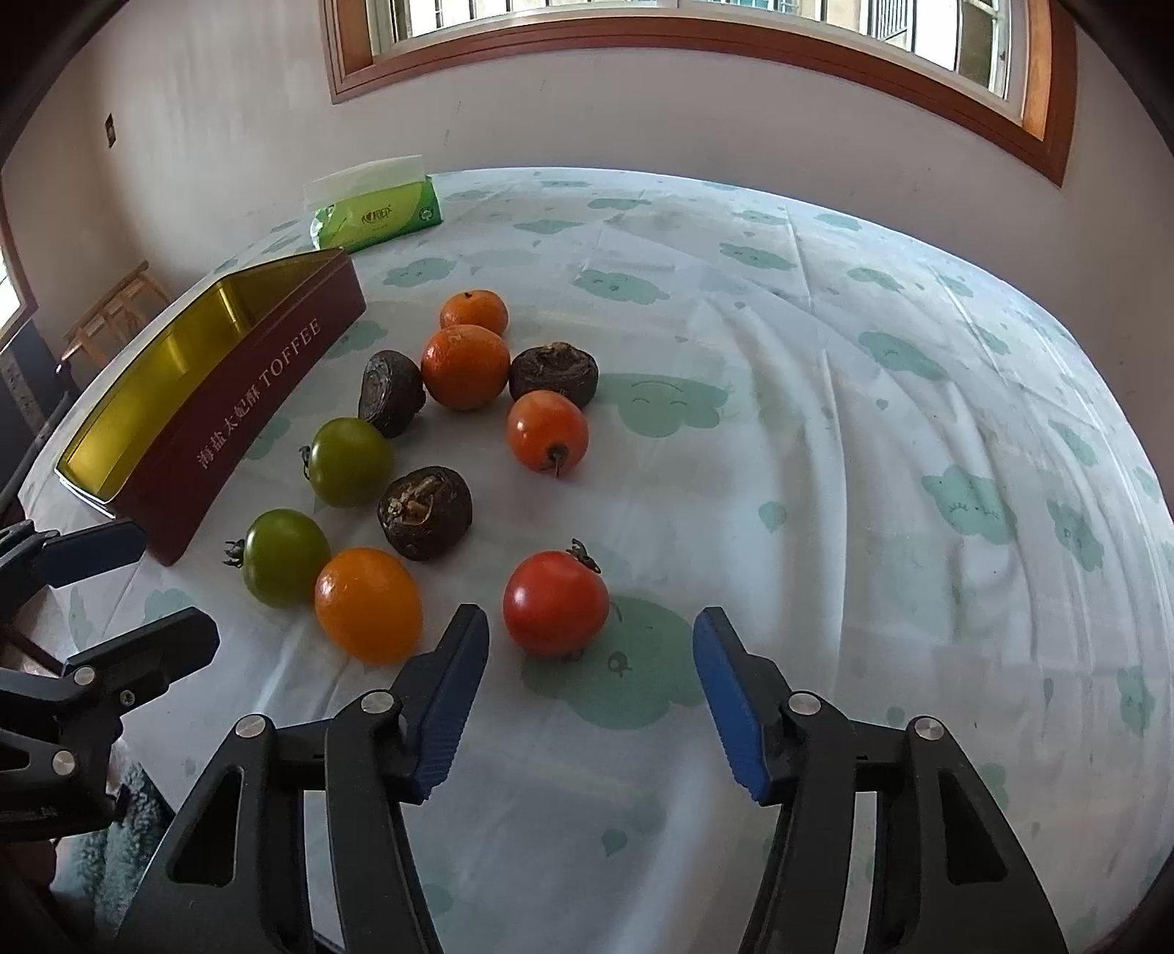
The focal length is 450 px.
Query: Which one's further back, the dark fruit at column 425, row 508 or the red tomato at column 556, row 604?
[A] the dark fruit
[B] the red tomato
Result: [A]
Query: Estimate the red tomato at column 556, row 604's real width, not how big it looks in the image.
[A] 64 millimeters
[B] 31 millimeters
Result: [B]
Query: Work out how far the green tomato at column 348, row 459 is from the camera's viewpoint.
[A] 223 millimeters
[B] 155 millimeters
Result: [B]
